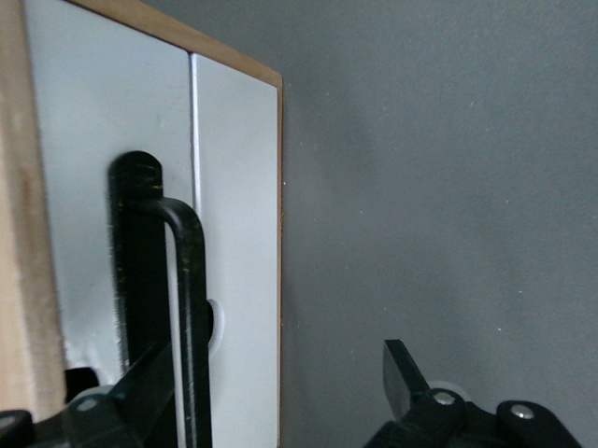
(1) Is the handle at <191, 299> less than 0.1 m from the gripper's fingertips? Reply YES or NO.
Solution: YES.
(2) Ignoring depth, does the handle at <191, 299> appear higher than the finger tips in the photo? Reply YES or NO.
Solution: YES.
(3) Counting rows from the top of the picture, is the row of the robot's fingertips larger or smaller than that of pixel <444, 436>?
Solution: Smaller.
